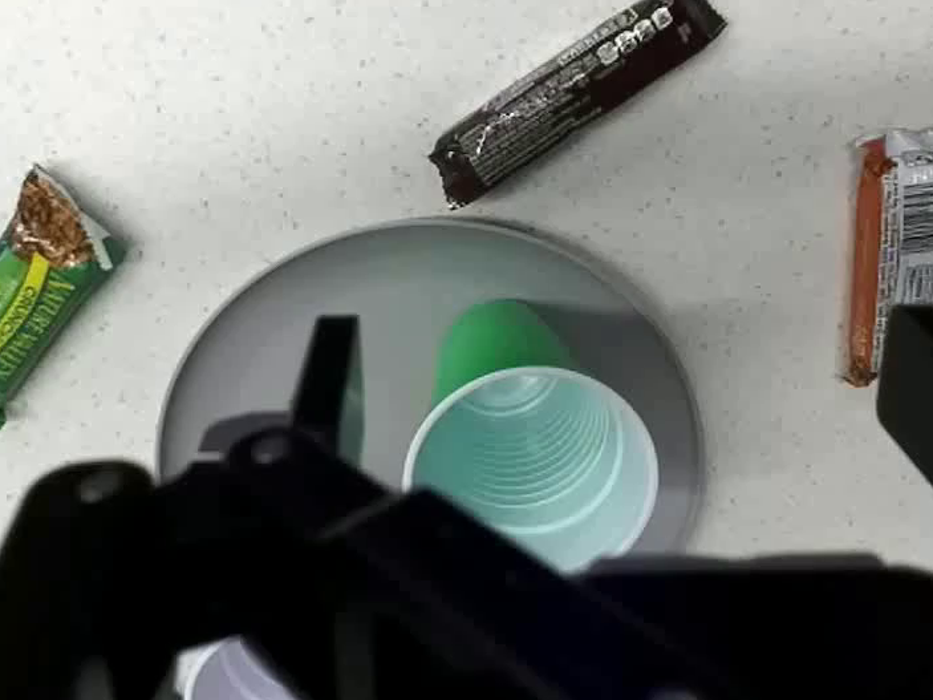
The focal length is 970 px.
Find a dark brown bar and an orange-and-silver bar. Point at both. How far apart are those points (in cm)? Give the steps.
Dark brown bar: pixel (577, 92), depth ~ 40.0 cm
Orange-and-silver bar: pixel (868, 266), depth ~ 43.5 cm
Gap in the image plane ~ 15.4 cm
Depth gap = 43.5 - 40.0 = 3.5 cm
Total distance = sqrt(gap in the image plane**2 + depth gap**2) = sqrt(15.4**2 + 3.5**2) = 15.8 cm
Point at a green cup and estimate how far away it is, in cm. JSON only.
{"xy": [498, 351], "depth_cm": 39.0}
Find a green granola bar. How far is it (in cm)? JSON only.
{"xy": [13, 304], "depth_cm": 43.2}
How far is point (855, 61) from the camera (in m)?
0.42
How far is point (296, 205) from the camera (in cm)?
44.2
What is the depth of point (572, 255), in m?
0.44
